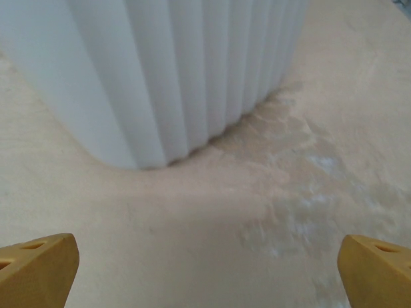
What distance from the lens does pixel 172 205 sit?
18.6 centimetres

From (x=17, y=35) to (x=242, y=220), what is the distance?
15.4 centimetres

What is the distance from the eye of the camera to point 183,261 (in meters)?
0.16

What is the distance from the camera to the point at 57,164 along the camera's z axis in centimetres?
21.5

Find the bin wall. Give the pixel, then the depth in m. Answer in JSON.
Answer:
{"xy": [181, 67], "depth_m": 0.127}

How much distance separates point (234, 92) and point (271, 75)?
0.05 metres

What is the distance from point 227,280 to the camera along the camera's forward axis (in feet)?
0.51

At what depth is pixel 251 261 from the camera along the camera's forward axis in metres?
0.16

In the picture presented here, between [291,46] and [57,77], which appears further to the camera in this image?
[291,46]

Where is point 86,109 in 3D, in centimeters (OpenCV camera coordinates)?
(-6.1, -2.3, 13.5)

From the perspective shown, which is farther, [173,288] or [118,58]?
[173,288]

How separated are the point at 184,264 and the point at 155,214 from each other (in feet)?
0.13

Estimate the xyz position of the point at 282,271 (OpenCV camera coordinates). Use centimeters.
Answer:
(4.6, 7.0, 15.5)

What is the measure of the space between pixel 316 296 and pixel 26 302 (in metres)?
0.14

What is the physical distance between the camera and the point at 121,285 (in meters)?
0.16

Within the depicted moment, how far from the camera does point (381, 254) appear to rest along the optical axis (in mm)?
74

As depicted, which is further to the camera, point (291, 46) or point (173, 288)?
point (291, 46)

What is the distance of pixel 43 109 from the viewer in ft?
0.85
